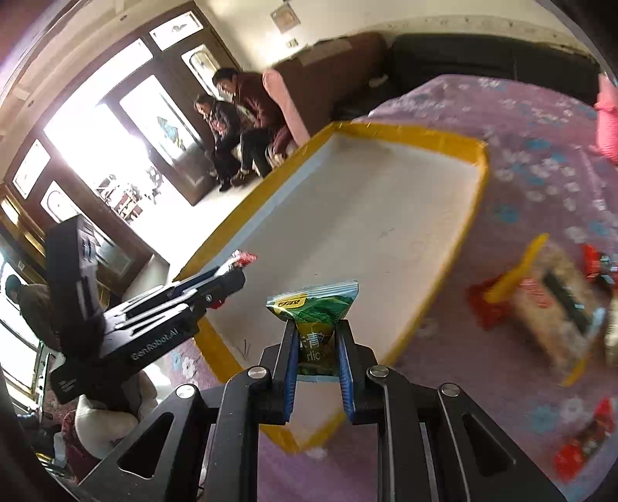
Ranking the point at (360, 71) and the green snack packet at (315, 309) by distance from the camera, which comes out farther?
point at (360, 71)
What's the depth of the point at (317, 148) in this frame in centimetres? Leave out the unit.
31.0
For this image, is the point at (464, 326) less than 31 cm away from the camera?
Yes.
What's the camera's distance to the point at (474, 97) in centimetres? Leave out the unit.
30.9
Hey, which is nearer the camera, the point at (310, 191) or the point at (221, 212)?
point at (310, 191)
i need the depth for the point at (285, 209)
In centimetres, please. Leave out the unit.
28.9
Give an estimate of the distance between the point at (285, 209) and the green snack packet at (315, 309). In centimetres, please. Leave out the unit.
20.0
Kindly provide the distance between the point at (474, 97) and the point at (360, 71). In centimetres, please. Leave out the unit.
118.4
